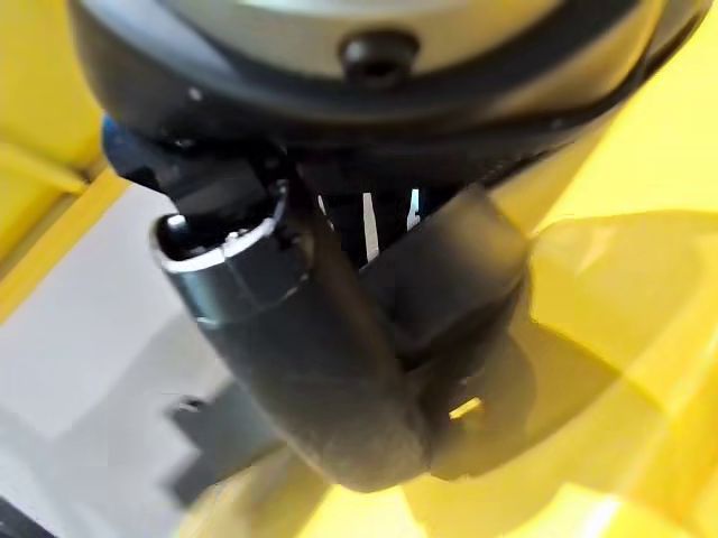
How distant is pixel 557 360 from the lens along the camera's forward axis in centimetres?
8.6

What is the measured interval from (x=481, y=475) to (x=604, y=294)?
0.06m

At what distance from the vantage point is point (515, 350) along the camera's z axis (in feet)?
0.32

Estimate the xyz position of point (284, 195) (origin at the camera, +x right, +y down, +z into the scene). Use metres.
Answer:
(-0.012, -0.014, 0.054)

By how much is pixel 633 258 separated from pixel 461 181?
0.06 metres

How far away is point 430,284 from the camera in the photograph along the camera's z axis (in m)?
0.08

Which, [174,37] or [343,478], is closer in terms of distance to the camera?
[174,37]

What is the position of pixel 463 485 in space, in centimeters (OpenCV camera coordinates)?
(2.6, 5.1, 8.4)

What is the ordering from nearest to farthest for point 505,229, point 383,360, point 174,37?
point 174,37 < point 383,360 < point 505,229

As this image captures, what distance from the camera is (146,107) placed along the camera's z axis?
48 millimetres

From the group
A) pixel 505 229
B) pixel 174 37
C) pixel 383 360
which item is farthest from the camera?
pixel 505 229

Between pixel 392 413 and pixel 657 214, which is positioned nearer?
pixel 392 413

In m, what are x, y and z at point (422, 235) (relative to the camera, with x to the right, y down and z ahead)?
(0.015, -0.010, 0.078)

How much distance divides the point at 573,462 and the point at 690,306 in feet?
0.13

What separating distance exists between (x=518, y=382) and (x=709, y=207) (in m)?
0.06

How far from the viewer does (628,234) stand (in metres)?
0.10

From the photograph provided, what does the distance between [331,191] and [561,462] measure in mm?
72

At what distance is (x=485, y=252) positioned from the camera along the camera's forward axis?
8.3 centimetres

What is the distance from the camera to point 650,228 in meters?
0.09

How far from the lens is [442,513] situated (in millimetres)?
84

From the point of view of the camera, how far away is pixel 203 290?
5.3 cm

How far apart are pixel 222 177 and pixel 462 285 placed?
2.16 inches
